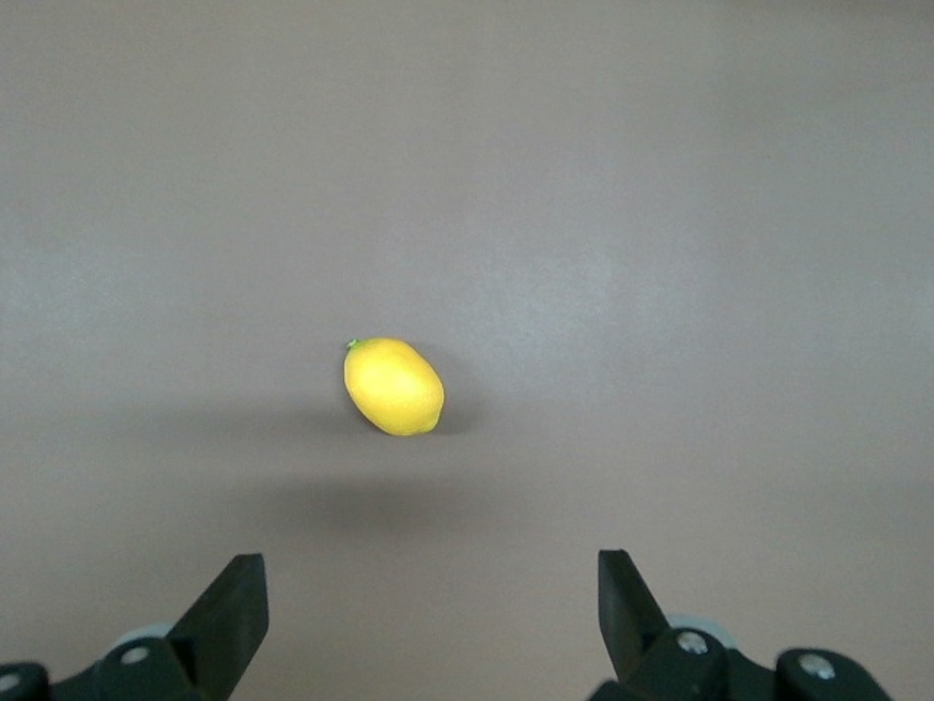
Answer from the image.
Which side of the fingers is the lemon on, and how far over?
Answer: 0.040 meters left
Along the gripper frame's vertical axis, how far is the lemon from where the gripper points?
Answer: 0.003 meters up
Would the lemon remain out ahead of the end effector after it moves 0.52 meters forward?
Answer: no
